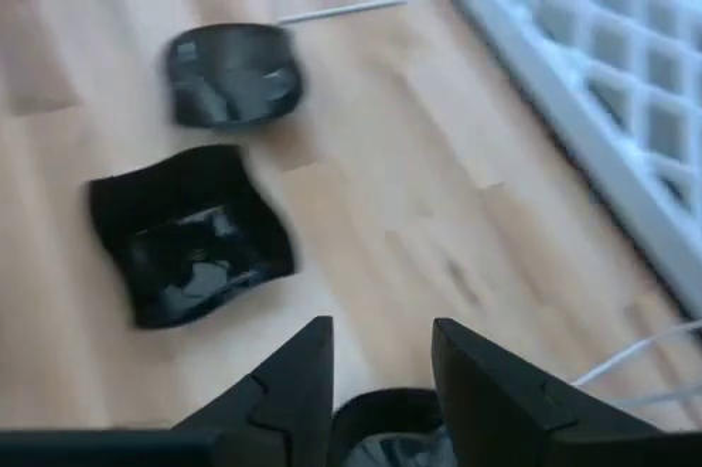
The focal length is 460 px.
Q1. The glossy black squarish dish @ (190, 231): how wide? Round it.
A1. Around 3 inches

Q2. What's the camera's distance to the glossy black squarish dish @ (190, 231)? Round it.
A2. Around 10 inches

